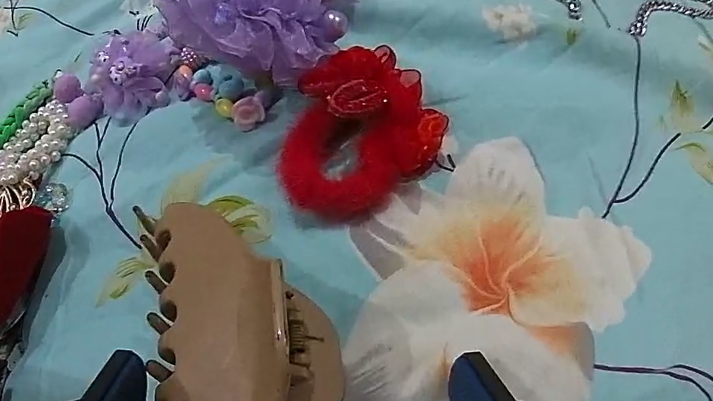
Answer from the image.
Which direction, left or right as seen in the image, should the white fabric flower located at <474, 264> be nudged to get it farther from the red scrunchie? Answer: Right
If a waterline drawn on the image rose steadily from its bottom edge, which of the white fabric flower located at <474, 264> or the red scrunchie would it reach first? Answer: The white fabric flower
To retreat from the white fabric flower located at <474, 264>, should a gripper at the image's centre head left or right in the picture? Answer: Left
Suppose each object is pasted where the other one was. Is the red scrunchie now to the right or left of the purple flower located at <251, 15>? Answer: Left
If fog creeps into the image from the top edge, which of the red scrunchie or the purple flower located at <251, 15> is swallowed first? Answer: The purple flower
